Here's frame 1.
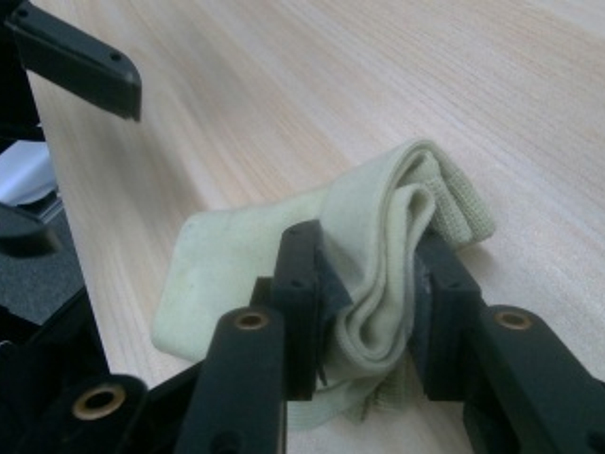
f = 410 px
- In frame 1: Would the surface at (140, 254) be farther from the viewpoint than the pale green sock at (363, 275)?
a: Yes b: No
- a
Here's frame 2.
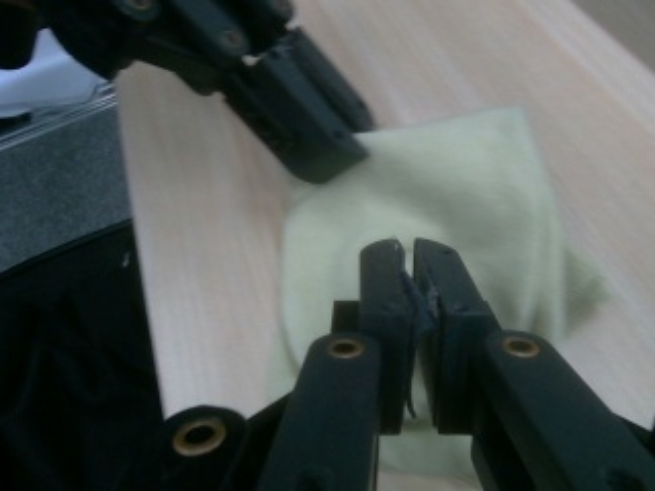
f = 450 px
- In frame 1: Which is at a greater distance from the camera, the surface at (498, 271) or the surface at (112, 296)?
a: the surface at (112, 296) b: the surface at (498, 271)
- a
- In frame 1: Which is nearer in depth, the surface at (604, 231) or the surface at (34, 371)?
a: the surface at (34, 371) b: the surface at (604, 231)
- b
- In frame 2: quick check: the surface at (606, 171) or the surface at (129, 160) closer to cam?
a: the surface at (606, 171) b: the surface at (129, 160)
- a
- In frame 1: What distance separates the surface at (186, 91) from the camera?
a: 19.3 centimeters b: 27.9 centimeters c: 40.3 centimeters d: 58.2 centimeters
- a
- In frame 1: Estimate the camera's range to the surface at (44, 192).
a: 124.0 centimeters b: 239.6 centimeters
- a
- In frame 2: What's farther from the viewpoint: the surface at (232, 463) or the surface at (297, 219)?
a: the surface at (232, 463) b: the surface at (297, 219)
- b
